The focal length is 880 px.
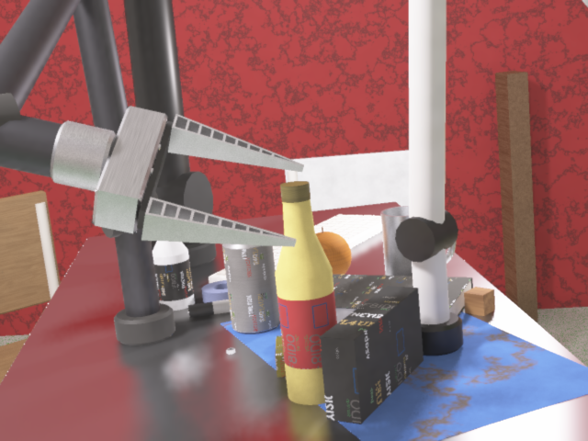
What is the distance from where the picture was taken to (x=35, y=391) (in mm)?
1036

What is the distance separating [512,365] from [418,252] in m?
0.162

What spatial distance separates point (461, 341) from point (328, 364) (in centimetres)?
23.1

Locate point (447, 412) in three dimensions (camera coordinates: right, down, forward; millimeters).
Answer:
(153, 191, 872)

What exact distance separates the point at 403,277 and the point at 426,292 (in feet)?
0.768

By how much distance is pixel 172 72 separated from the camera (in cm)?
149.1

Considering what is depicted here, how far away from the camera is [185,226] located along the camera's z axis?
709mm

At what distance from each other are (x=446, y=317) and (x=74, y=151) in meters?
0.498

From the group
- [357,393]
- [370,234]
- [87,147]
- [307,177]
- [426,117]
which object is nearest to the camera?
[87,147]

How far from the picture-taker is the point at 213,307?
1248 millimetres

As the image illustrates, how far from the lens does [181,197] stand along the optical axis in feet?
4.885

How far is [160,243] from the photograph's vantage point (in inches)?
50.62

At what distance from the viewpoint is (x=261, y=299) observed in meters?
1.143

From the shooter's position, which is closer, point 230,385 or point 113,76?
point 230,385

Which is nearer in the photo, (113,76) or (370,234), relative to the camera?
(113,76)

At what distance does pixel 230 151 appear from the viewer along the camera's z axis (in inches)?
31.54

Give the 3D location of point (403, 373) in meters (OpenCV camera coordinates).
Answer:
(0.120, 0.167, 0.957)
